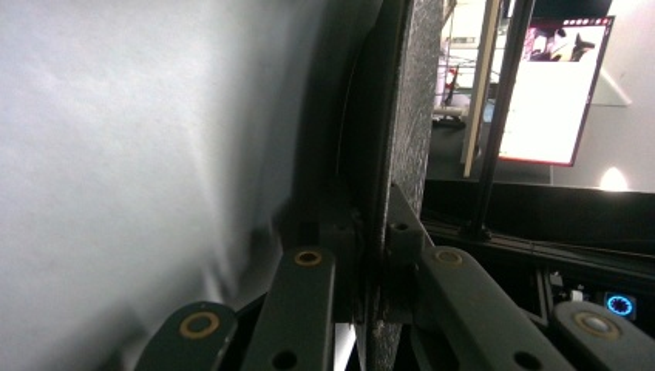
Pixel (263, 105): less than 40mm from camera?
no
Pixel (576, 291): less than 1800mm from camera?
yes
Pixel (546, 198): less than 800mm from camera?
no
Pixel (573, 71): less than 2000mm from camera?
yes
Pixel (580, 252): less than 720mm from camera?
no
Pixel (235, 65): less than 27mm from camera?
no
